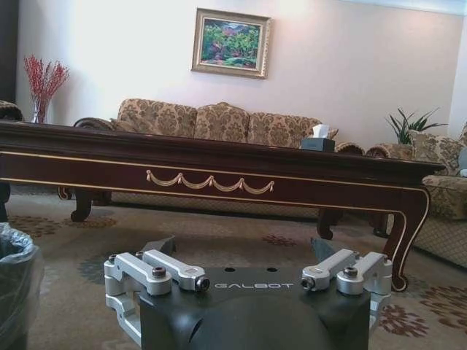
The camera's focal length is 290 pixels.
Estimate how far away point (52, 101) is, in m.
2.991
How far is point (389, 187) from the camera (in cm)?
105.9
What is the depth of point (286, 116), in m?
2.874
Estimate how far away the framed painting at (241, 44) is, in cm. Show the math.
Actual size ~ 78.8 cm
Opposite edges: (195, 39), (268, 48)
Apparent size = sqrt((268 - 195)**2 + (48 - 39)**2) = 74 px
Distance = focal length * actual size / apparent size = 290 * 78.8 / 74 = 308.8 cm
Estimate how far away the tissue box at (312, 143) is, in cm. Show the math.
Actual size ~ 16.1 cm
Opposite edges: (300, 142), (334, 145)
Apparent size = sqrt((334 - 300)**2 + (145 - 142)**2) = 34 px
Distance = focal length * actual size / apparent size = 290 * 16.1 / 34 = 137.3 cm
